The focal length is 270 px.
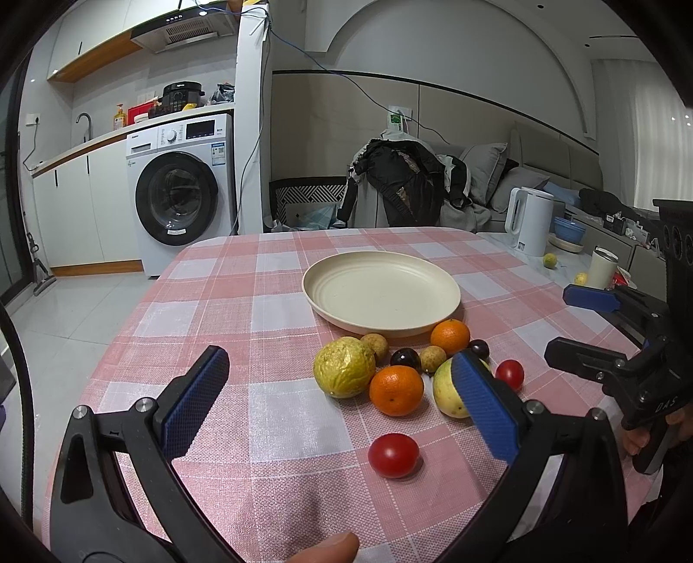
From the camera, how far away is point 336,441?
159 mm

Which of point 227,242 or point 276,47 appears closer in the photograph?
point 227,242

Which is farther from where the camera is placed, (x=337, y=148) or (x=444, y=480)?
(x=337, y=148)

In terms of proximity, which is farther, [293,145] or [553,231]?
[293,145]

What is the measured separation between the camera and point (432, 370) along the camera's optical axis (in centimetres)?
21.1

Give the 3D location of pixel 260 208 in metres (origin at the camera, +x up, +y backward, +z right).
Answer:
(0.308, -1.244, -0.386)

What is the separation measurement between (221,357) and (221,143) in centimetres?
122.3

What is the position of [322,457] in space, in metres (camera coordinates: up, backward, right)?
(-0.125, -0.147, -0.011)

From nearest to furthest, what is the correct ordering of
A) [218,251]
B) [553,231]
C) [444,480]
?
[444,480]
[218,251]
[553,231]

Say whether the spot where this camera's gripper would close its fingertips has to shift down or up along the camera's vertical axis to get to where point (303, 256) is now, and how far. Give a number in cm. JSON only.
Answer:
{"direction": "up", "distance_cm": 6.1}

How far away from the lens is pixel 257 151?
112.1 centimetres

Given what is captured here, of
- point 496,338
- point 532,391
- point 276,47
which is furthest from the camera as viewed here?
point 276,47

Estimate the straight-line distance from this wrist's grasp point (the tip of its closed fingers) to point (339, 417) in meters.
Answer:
0.09

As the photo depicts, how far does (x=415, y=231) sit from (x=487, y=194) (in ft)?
3.51

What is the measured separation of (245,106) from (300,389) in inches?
49.02

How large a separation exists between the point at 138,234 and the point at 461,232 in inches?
58.16

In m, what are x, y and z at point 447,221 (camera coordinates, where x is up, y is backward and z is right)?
(0.225, -1.132, 0.495)

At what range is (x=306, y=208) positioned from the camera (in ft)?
5.79

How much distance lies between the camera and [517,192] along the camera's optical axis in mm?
698

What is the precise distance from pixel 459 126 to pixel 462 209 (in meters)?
0.97

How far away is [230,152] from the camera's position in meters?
1.09

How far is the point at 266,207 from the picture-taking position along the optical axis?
1368 mm

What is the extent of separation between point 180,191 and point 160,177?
0.20 metres

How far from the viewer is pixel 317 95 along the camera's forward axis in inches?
57.27

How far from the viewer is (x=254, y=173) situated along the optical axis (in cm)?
116.6

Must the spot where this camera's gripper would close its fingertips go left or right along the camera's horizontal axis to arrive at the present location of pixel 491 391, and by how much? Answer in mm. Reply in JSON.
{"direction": "right", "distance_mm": 50}

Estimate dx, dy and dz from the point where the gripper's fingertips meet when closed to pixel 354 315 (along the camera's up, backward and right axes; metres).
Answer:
(-0.015, -0.165, 0.018)
